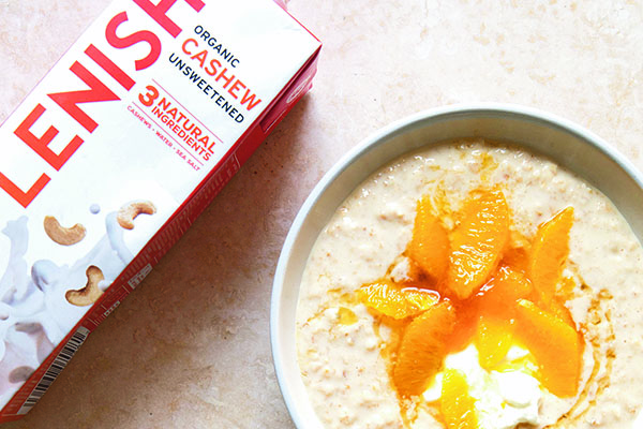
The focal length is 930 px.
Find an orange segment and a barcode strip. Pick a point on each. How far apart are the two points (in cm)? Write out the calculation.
Orange segment: pixel (478, 241), depth ≈ 35.4 cm
Barcode strip: pixel (55, 368), depth ≈ 37.1 cm
Gap in the image plane ≈ 17.4 cm
Depth gap = 37.1 - 35.4 = 1.7 cm
Straight-line distance = sqrt(gap in the image plane^2 + depth gap^2) = sqrt(17.4^2 + 1.7^2) = 17.5 cm
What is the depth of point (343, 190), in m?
0.363
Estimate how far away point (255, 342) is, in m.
0.382
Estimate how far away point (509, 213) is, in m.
0.359
